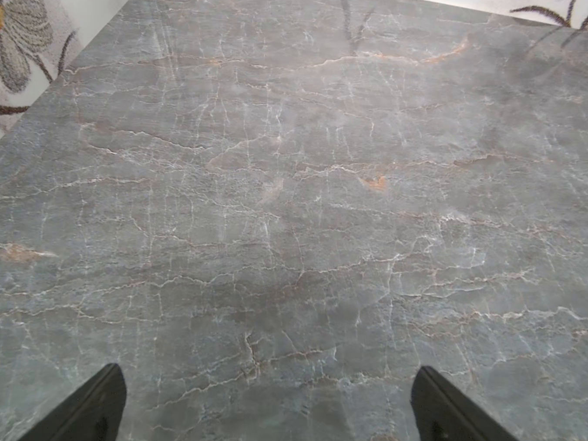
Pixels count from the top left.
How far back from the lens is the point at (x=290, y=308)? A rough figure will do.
From the viewpoint of this photo, the point at (x=290, y=308) is 7 inches away.

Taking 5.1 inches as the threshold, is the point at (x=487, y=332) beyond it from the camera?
yes

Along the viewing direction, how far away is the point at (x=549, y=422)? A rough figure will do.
The camera is separated from the point at (x=549, y=422) by 6 inches.

